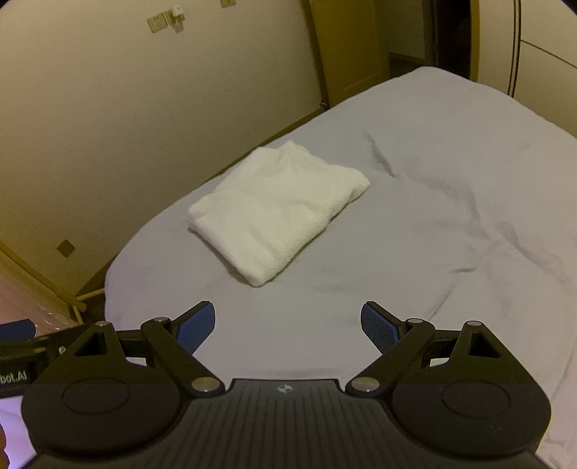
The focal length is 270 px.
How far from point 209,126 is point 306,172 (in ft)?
3.300

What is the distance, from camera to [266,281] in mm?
468

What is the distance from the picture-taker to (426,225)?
459 millimetres

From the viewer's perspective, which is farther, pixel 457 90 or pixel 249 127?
pixel 249 127

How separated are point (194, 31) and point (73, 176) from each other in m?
0.917

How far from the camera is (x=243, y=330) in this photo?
0.423 m

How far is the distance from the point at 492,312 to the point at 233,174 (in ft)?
1.931

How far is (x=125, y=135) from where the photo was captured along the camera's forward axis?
103.3 centimetres

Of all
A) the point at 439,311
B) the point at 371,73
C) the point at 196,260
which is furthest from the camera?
the point at 371,73

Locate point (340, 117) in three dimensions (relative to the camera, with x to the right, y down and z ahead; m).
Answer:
(0.137, -0.381, 0.705)

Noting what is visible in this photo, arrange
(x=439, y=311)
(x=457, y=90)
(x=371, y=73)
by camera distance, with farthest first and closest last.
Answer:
(x=371, y=73) → (x=457, y=90) → (x=439, y=311)

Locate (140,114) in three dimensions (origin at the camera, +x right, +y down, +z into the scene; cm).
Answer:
(-73.6, -64.8, 102.4)

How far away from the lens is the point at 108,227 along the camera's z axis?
1.247 meters

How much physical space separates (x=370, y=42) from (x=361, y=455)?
1.998m

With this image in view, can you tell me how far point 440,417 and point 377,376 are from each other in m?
0.022

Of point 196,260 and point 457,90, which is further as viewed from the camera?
point 457,90

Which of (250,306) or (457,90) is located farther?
(457,90)

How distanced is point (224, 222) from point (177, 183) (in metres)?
1.050

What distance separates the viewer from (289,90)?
141.5 centimetres

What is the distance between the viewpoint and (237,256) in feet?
1.585

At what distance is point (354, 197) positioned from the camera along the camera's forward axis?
1.727 ft

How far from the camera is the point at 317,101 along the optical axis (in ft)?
5.157

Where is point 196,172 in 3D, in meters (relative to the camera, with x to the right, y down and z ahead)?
(-0.547, -0.437, 1.412)
